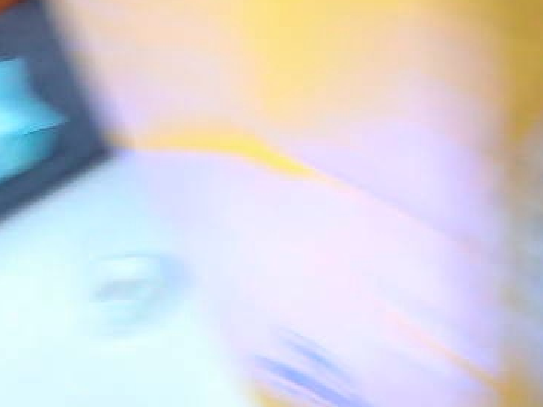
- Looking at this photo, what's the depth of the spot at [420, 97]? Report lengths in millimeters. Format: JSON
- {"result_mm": 120}
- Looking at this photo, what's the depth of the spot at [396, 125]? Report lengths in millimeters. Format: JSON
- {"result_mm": 127}
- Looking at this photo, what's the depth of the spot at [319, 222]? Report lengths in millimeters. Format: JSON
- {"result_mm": 164}
